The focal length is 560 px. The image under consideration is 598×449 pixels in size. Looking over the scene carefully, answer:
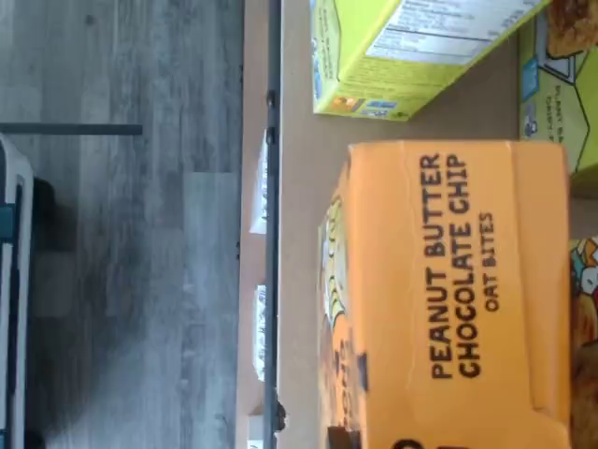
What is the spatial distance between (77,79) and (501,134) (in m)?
0.879

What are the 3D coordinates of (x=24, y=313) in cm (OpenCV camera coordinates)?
(-34.6, 9.7, 69.7)

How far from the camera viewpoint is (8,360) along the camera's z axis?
2.107ft

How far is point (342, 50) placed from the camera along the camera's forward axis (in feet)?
0.751

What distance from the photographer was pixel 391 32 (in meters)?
0.196

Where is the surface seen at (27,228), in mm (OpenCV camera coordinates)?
(-342, -7, 696)

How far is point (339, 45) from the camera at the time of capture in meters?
0.231

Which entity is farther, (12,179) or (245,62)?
(245,62)

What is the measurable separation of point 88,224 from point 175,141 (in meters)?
0.203

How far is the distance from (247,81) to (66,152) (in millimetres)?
331

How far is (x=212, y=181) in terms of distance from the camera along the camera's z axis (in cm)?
99.5

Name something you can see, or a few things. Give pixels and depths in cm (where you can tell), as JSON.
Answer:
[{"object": "orange box", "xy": [448, 300]}, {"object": "top shelf", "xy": [299, 234], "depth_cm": 27.4}]

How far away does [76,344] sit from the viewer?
3.044 feet

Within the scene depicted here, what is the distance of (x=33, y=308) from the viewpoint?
3.041ft

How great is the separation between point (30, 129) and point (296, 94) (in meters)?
0.832

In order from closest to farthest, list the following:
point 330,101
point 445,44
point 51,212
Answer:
point 445,44 → point 330,101 → point 51,212

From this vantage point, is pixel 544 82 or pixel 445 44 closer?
pixel 445 44

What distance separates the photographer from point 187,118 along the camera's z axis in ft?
3.289
